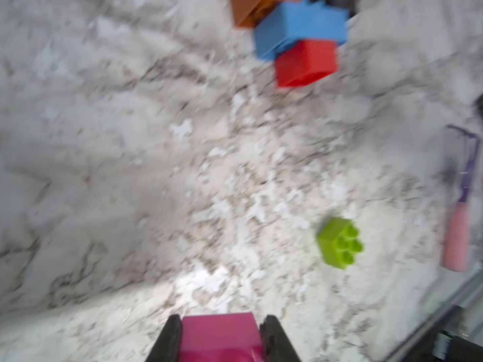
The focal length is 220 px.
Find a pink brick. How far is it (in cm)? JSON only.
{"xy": [220, 347], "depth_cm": 7.3}
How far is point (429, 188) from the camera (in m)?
0.326
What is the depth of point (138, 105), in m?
0.128
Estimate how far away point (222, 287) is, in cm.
16.3
